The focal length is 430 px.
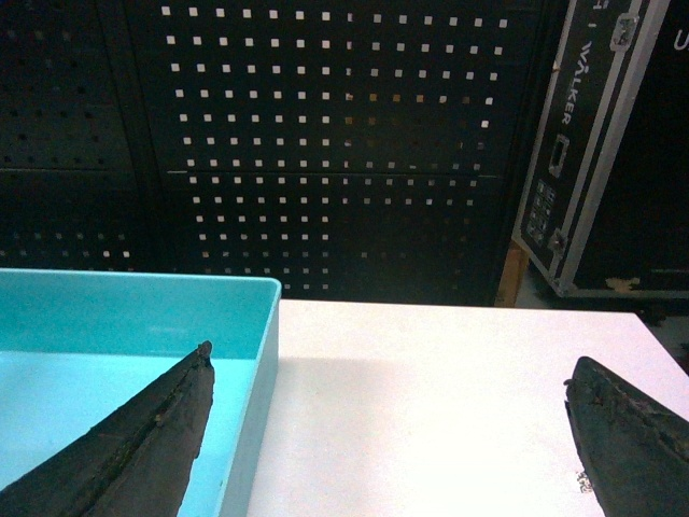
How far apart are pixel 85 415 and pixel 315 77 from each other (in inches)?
21.18

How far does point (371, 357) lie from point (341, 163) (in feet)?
1.264

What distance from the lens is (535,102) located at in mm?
684

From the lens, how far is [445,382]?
0.437m

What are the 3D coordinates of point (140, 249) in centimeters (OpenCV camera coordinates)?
(-39.7, -3.4, 80.3)

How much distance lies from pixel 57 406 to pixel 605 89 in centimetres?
141.7

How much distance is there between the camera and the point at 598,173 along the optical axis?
126.4 cm

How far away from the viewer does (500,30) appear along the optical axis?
633mm

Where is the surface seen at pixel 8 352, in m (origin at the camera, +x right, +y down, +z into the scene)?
(-0.360, 0.089, 0.447)

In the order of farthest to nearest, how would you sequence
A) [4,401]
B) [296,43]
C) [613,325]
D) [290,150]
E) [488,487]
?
1. [290,150]
2. [296,43]
3. [613,325]
4. [4,401]
5. [488,487]

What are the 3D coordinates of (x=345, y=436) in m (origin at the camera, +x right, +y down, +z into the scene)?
(-0.006, 0.150, 0.381)

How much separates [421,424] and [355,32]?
0.545 metres

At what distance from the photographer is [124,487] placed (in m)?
0.068

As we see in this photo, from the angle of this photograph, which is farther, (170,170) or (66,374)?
(170,170)

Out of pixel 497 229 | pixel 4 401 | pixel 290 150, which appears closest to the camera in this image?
pixel 4 401

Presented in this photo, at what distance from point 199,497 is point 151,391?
311mm

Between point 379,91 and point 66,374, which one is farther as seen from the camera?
point 379,91

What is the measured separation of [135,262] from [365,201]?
452 mm

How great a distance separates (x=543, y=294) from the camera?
1583mm

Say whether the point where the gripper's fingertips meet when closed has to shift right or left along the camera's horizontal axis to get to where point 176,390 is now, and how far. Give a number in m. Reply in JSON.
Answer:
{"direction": "left", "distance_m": 0.043}

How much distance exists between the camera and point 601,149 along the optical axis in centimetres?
123.9

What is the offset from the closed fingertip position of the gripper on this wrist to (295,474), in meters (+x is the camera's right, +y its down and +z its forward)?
(-0.055, 0.146, 0.247)

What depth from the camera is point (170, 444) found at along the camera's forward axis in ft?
0.264

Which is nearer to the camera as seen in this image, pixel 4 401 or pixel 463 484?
pixel 463 484

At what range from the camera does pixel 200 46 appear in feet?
2.074

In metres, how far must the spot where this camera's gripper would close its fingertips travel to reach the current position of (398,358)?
0.372

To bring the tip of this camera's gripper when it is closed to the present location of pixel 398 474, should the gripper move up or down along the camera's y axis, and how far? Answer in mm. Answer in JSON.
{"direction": "down", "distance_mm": 147}
